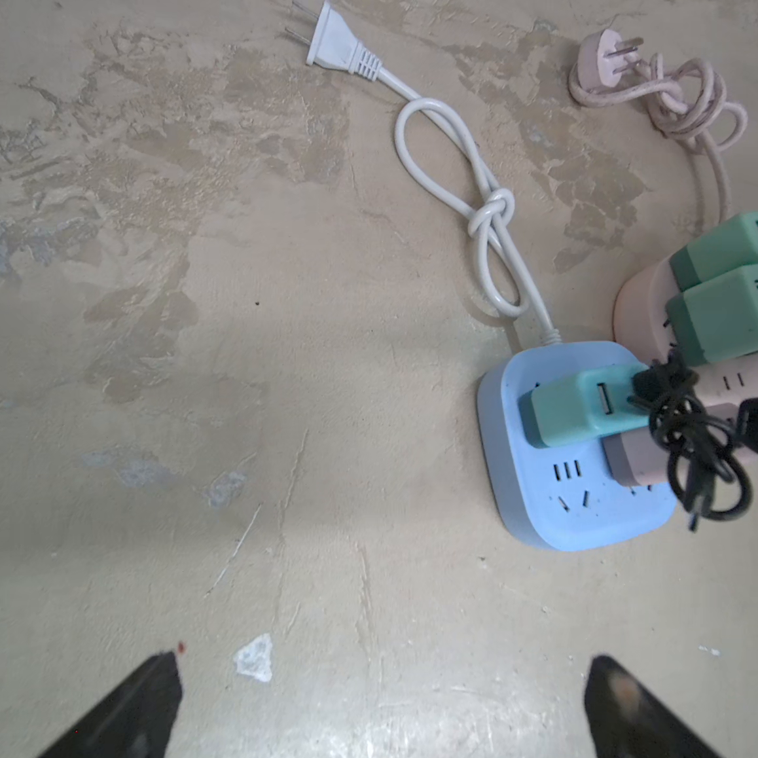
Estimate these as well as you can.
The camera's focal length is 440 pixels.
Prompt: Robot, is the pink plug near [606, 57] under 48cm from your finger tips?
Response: Yes.

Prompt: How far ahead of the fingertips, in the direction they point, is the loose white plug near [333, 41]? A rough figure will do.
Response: About 26cm.

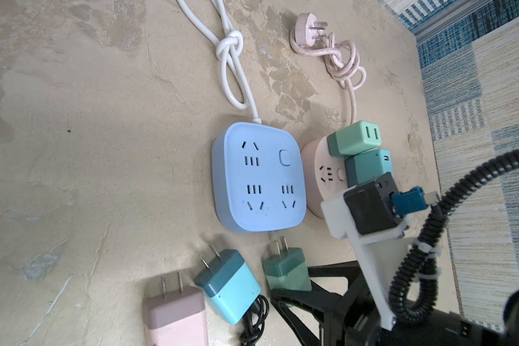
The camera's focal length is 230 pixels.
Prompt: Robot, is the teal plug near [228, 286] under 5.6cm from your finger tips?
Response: No.

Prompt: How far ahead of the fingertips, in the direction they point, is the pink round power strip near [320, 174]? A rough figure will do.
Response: About 20cm.

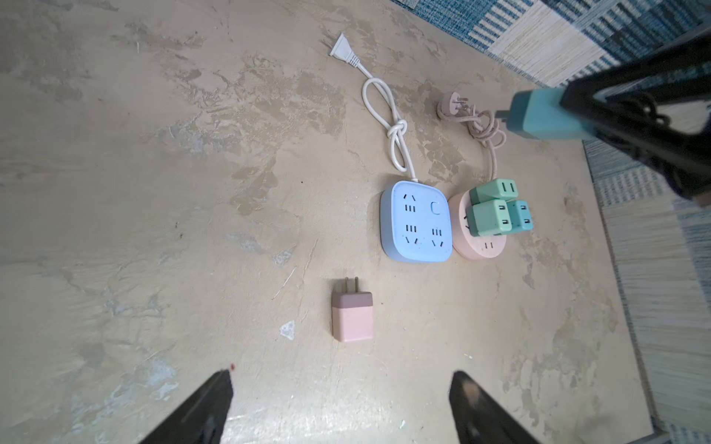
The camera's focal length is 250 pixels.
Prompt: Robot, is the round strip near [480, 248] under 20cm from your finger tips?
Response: No.

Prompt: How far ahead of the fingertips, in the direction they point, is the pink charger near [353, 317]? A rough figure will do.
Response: About 13cm.

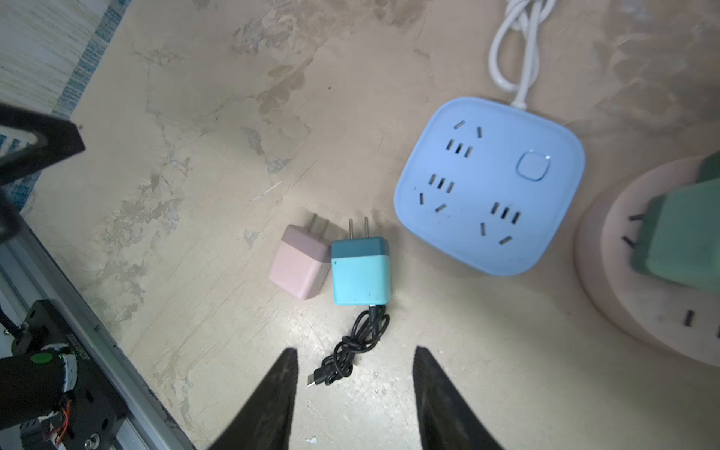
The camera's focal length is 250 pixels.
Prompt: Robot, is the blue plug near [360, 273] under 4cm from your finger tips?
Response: No.

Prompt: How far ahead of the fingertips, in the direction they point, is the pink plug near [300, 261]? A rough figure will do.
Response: About 10cm.

